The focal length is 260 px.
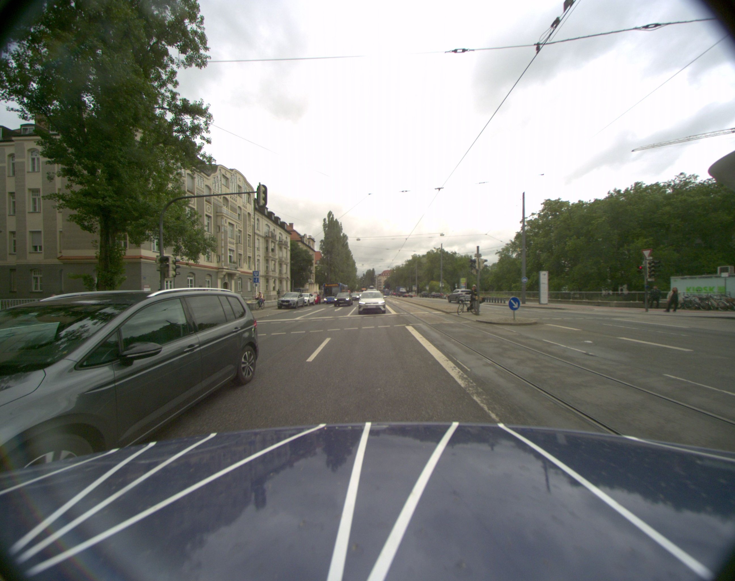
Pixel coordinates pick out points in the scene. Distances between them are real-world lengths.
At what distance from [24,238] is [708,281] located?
199 ft

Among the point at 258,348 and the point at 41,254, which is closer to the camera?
the point at 258,348

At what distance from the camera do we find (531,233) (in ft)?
225

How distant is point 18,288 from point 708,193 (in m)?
97.8

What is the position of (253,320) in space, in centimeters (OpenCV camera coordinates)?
(-712, 168, 1592)

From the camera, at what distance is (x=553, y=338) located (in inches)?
322

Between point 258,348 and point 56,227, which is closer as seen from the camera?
point 258,348

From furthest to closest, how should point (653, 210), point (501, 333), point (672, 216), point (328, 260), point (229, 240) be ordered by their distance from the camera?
point (328, 260) > point (653, 210) > point (672, 216) > point (229, 240) > point (501, 333)

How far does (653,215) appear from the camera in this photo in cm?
4464

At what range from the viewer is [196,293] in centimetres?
3028

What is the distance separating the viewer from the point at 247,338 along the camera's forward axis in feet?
15.0

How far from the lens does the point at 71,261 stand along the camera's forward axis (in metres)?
22.9

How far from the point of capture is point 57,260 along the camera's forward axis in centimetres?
2418

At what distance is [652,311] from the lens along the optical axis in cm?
1792

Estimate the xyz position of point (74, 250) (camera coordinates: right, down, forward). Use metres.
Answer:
(-26.25, -3.87, 23.03)

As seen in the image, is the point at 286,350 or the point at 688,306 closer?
the point at 286,350

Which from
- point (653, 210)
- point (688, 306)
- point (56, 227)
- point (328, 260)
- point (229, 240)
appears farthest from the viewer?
point (328, 260)

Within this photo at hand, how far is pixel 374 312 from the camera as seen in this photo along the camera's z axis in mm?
18477

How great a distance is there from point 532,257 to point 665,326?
58684 millimetres

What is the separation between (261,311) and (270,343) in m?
15.2

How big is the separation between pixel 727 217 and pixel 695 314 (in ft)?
135

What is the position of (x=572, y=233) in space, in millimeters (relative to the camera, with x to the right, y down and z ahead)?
(41404, -12080, 52430)

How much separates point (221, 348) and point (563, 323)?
44.5 feet
